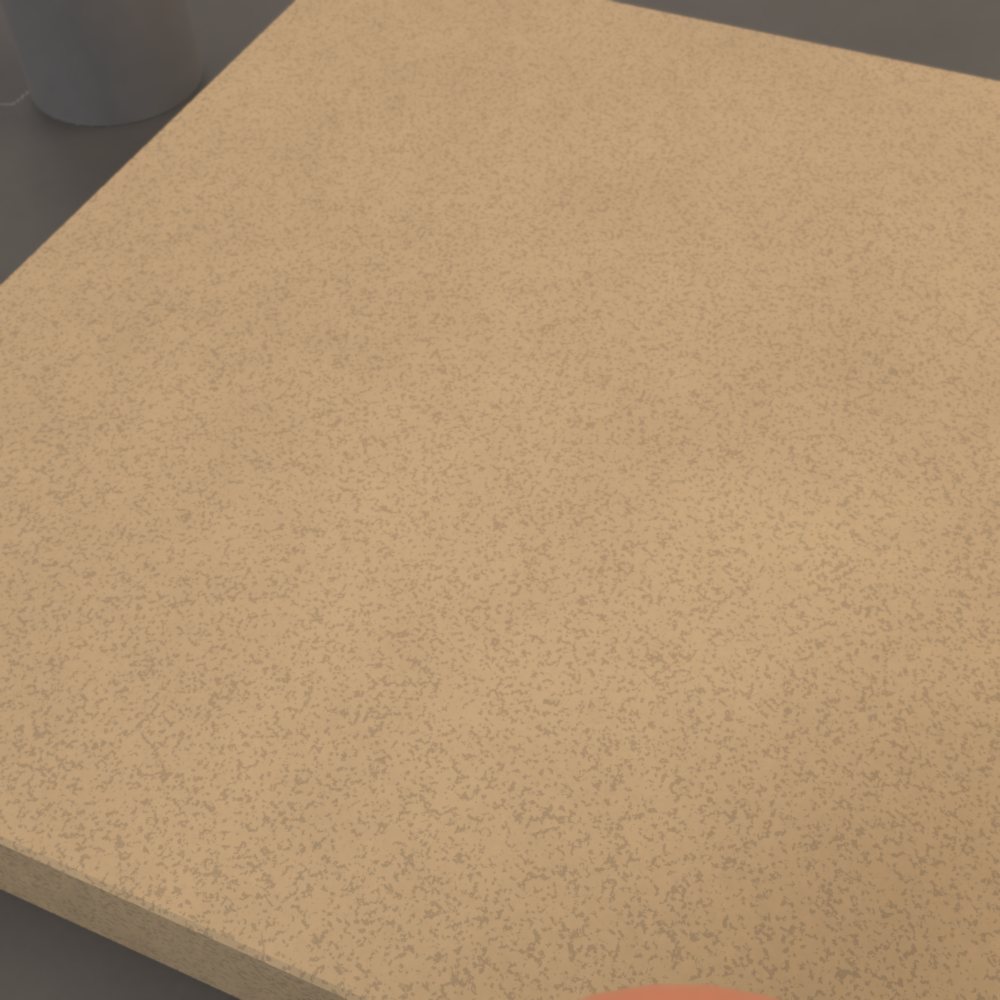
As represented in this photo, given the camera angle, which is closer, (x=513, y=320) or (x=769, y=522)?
(x=769, y=522)

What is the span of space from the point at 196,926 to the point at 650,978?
0.195ft

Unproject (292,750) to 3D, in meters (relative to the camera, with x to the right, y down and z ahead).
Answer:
(-0.030, 0.036, 0.176)

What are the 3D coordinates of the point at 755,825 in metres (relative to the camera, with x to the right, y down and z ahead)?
(0.035, 0.045, 0.169)

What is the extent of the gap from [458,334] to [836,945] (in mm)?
127

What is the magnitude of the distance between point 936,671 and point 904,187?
12.3 cm

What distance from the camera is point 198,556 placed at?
199 mm

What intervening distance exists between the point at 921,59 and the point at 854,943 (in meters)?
0.270

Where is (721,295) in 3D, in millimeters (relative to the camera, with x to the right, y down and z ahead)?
(44, -40, 239)

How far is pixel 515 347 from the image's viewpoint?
23.0 centimetres

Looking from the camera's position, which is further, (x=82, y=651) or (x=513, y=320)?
(x=513, y=320)

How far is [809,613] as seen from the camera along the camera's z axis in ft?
0.627

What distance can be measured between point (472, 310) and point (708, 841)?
0.114 m

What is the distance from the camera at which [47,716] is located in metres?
0.180

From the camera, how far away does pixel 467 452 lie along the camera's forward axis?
0.699 feet

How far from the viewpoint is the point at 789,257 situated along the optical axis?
0.809ft

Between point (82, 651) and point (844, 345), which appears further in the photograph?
point (844, 345)

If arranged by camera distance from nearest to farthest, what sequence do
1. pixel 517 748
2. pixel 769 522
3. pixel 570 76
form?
pixel 517 748 < pixel 769 522 < pixel 570 76

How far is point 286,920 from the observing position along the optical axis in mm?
160

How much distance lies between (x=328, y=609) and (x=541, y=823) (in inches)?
1.92

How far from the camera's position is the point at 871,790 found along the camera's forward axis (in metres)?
0.172

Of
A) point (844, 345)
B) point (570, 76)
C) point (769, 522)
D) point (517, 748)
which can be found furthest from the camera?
point (570, 76)

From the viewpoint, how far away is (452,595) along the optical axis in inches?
7.62
